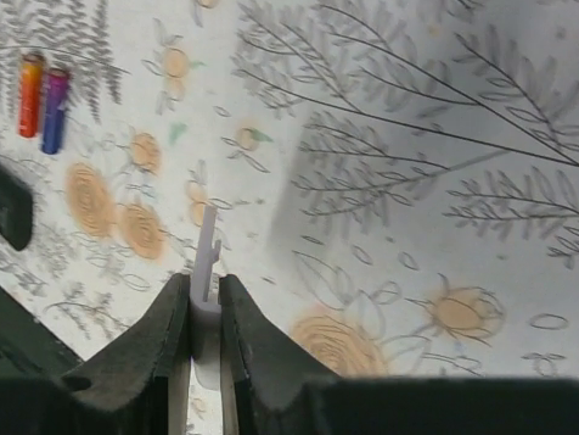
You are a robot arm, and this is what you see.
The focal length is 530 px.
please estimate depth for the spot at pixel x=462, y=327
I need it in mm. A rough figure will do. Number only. 167
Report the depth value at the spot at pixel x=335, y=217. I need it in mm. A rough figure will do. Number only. 180
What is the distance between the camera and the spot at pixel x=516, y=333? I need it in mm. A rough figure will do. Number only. 158
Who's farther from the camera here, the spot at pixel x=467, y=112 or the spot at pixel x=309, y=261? spot at pixel x=309, y=261
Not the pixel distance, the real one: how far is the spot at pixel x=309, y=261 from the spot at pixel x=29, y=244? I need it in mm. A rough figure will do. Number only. 203
